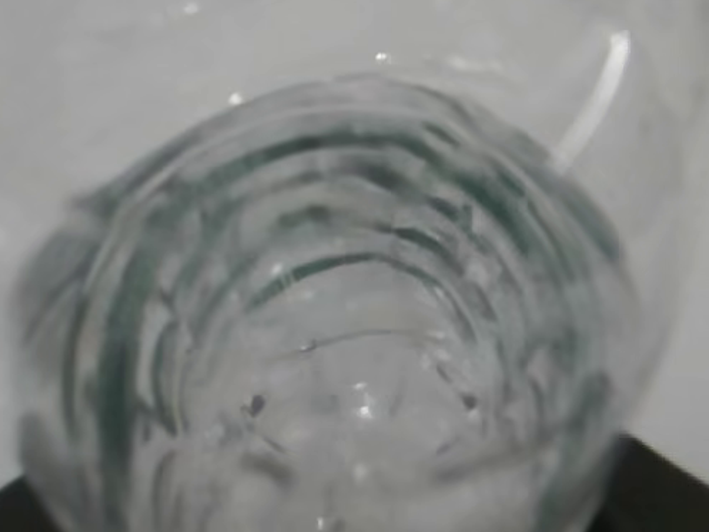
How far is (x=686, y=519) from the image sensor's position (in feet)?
0.224

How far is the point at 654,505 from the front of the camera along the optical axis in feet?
0.233

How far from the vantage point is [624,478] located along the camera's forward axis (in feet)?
0.251

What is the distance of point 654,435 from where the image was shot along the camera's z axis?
222mm

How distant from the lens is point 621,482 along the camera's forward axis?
7.6 centimetres
